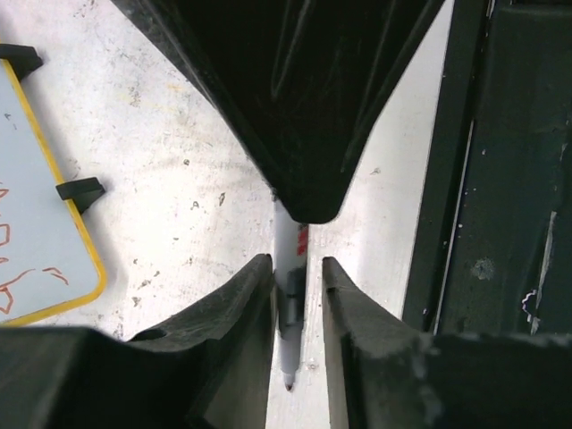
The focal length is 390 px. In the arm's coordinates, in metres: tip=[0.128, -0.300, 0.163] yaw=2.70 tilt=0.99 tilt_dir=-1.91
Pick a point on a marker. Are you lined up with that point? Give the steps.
Marker: at (291, 231)
Where the gripper would land if lowered straight down: (296, 263)
Gap right in the image ≈ 0.006 m
Gap up in the image ≈ 0.010 m
Image right, in the arm's axes = (cos(yaw), sin(yaw)) = (cos(2.70), sin(2.70)) = (-0.904, 0.427)
Image up, in the arm's axes = (-sin(yaw), cos(yaw)) = (-0.427, -0.904)
Move = gap right · image right + gap up · image up = 0.006 · (-0.904, 0.427) + 0.010 · (-0.427, -0.904) = (-0.010, -0.006) m
New position = tip + move = (0.128, -0.300) + (-0.010, -0.006) = (0.118, -0.306) m
Distance to move = √((-0.010)² + (-0.006)²) = 0.012 m
Lined up (within 0.02 m)? 0.012 < 0.02, so yes
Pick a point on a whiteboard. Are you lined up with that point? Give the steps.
Whiteboard: at (18, 272)
Where the gripper would land if lowered straight down: (296, 263)
Gap right in the image ≈ -0.212 m
Gap up in the image ≈ -0.011 m
Image right, in the arm's axes = (cos(yaw), sin(yaw)) = (cos(2.70), sin(2.70)) = (-0.904, 0.427)
Image up, in the arm's axes = (-sin(yaw), cos(yaw)) = (-0.427, -0.904)
Move = gap right · image right + gap up · image up = -0.212 · (-0.904, 0.427) + (-0.011) · (-0.427, -0.904) = (0.196, -0.081) m
New position = tip + move = (0.128, -0.300) + (0.196, -0.081) = (0.324, -0.381) m
Distance to move = √(0.196² + (-0.081)²) = 0.212 m
Lined up (within 0.02 m)? 0.212 ≥ 0.02, so no
